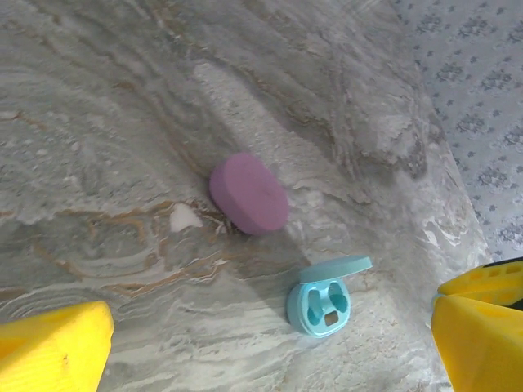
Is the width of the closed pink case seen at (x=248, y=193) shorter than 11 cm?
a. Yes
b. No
a.

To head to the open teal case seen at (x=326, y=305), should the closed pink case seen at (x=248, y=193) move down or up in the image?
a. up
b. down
b.

